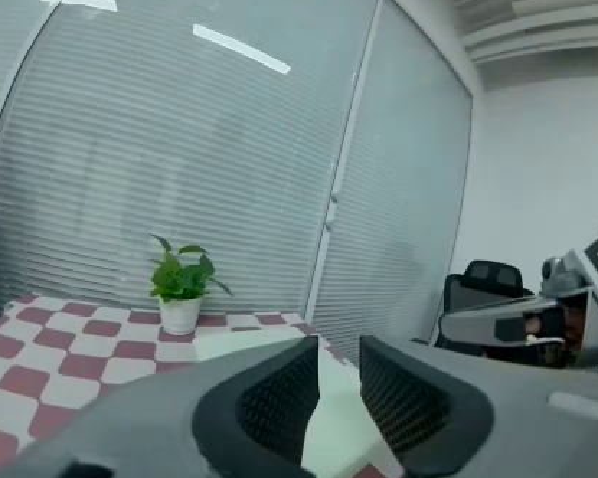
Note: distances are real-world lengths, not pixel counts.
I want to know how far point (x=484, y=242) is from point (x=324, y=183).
127.0 centimetres.
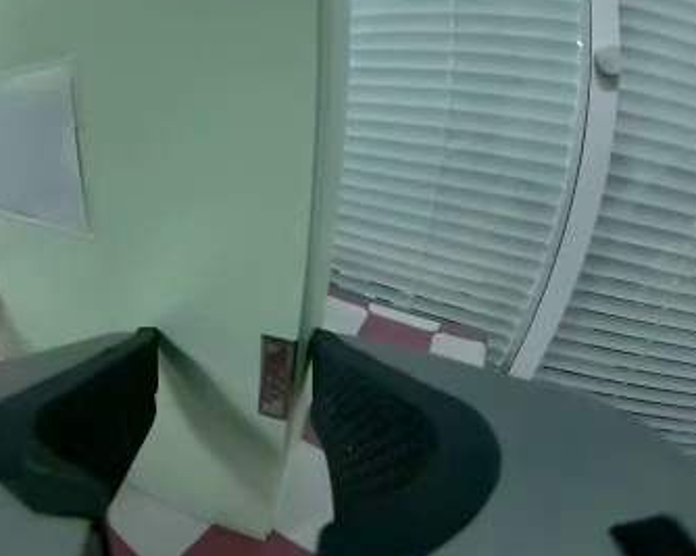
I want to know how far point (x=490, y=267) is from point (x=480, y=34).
28.0 centimetres.
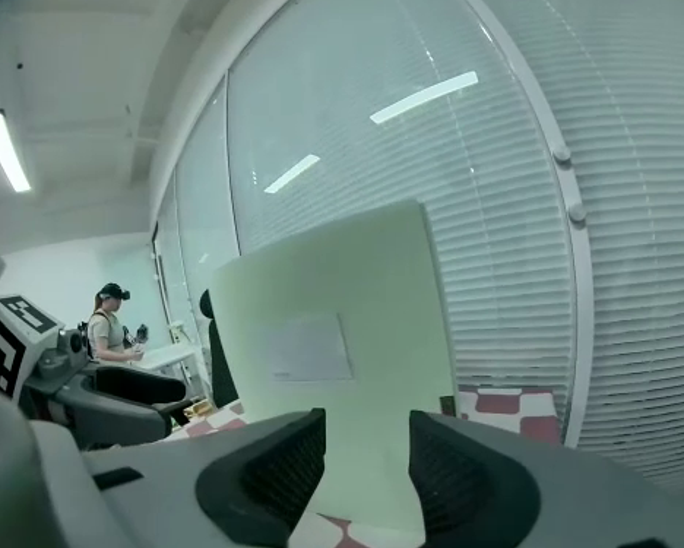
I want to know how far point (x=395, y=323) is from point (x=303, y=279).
7.8 centimetres.
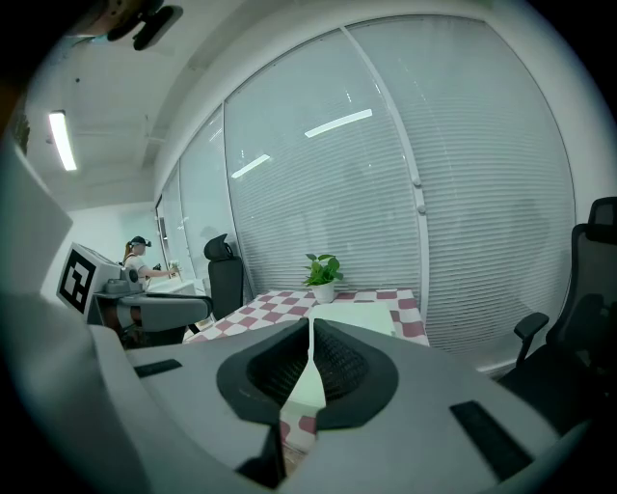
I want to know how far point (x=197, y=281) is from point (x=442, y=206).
188.5 centimetres.
